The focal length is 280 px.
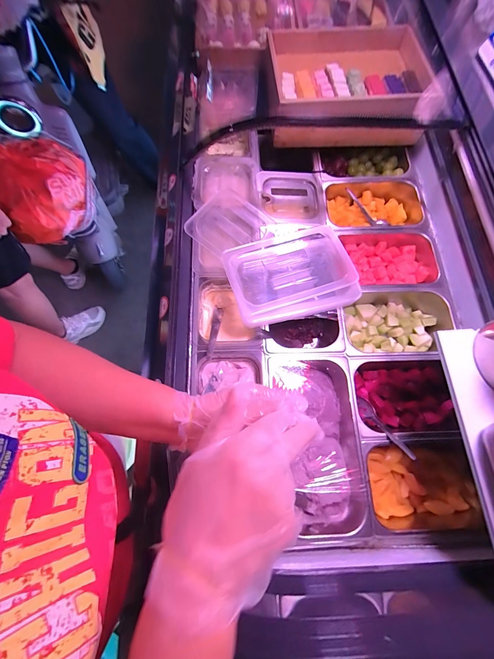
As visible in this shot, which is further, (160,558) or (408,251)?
(408,251)

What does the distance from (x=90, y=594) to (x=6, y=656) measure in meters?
0.055

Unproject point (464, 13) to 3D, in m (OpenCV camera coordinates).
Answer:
(0.687, -1.000, 0.869)

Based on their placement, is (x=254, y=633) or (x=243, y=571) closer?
(x=243, y=571)

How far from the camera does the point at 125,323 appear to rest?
5.347 feet

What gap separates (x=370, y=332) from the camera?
2.255 ft

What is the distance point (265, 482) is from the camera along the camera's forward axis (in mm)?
198

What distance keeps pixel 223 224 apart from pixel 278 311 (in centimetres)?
26.8

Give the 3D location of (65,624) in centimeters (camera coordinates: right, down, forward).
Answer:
(-12.5, 20.2, 19.4)

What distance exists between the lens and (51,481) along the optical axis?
0.234m

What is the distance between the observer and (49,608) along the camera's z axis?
7.72 inches

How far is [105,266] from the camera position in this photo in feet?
4.080

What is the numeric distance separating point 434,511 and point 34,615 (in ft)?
2.140

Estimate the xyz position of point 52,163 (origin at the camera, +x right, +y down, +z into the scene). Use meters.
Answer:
(-0.564, -0.482, 0.802)

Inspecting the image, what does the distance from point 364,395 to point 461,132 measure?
0.646 metres

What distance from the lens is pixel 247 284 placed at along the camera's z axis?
60.2cm

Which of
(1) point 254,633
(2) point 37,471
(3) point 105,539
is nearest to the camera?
(2) point 37,471

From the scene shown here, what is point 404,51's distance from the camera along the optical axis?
0.851 meters

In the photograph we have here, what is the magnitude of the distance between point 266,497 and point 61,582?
6.71 inches

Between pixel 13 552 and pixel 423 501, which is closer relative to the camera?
pixel 13 552

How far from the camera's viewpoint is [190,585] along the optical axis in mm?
174

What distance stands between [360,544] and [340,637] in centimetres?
17.7

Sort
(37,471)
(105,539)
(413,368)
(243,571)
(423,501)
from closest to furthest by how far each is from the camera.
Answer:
(243,571), (37,471), (105,539), (423,501), (413,368)
